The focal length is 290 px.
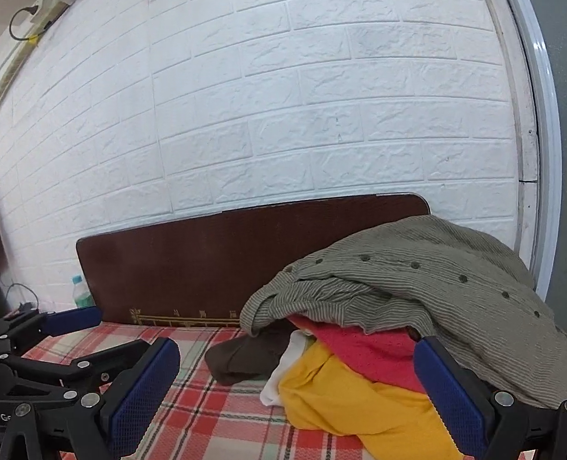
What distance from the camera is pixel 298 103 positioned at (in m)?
0.463

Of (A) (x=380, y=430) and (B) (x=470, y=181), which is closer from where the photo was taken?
(A) (x=380, y=430)

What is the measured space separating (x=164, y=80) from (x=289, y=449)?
674 mm

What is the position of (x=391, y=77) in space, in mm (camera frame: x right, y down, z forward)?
(177, -262, 408)

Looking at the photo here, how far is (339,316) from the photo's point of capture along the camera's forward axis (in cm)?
33.3

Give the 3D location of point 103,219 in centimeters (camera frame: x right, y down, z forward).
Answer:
(-44.7, -3.3, 60.8)

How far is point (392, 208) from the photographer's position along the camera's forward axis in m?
0.453

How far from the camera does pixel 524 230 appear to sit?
37.8cm

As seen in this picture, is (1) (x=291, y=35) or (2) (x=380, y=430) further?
(1) (x=291, y=35)

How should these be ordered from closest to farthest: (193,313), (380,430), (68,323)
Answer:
(68,323), (380,430), (193,313)

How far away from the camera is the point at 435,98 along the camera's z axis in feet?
1.293

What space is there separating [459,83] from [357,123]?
0.208 meters

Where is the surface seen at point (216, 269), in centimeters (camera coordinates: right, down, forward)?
(-13.5, 7.8, 56.0)

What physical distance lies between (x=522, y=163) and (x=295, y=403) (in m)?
0.531

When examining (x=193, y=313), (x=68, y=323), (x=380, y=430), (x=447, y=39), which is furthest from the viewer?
(x=193, y=313)

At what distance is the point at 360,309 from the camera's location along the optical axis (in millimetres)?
335

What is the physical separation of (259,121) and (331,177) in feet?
0.542

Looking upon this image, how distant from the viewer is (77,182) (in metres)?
0.601

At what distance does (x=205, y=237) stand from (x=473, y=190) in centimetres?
51.1

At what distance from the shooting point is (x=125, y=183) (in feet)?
1.883

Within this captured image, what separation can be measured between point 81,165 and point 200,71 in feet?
1.305

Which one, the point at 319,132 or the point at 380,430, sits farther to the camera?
the point at 319,132

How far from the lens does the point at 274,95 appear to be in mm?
467
